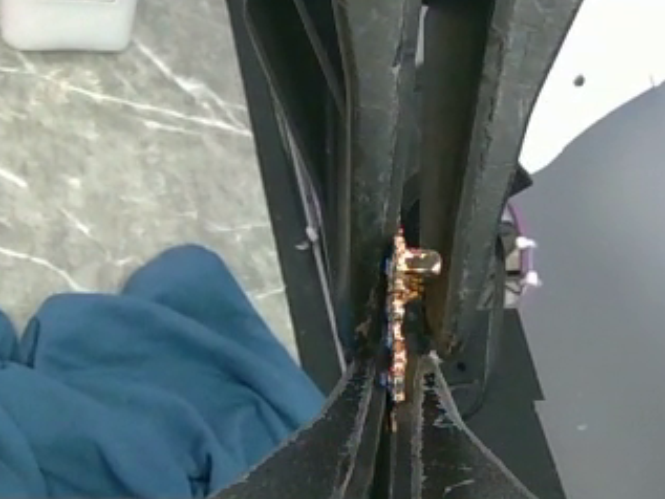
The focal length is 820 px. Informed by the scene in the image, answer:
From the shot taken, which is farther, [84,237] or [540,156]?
[84,237]

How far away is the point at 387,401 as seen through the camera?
117 mm

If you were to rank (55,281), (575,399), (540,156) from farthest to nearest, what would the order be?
(575,399), (55,281), (540,156)

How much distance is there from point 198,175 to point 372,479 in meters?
0.452

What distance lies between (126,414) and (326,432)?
31.1 centimetres

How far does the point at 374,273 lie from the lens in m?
0.129

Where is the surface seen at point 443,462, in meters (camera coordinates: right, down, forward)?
(0.013, 0.024, 0.092)

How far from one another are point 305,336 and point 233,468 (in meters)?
0.116

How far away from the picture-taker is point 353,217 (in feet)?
0.412

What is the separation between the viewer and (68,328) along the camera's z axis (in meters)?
0.415

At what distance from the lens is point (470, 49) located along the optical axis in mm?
122

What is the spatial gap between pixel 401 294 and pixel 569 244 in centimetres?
49.1

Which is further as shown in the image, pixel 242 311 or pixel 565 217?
pixel 565 217

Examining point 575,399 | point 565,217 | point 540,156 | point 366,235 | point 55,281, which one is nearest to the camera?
point 366,235

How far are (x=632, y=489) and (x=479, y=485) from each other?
1.542 feet

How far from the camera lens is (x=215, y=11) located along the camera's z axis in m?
0.605

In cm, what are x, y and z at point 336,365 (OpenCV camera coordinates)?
(0.4, 7.0, 49.2)

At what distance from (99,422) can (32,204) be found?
15.3 centimetres

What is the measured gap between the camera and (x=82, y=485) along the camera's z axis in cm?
38.3

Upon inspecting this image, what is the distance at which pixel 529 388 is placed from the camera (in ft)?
1.693

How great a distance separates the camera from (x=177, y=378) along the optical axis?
0.432 m

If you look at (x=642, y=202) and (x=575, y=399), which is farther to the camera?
(x=642, y=202)

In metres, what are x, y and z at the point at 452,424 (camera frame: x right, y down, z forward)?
(0.016, 0.023, 0.105)
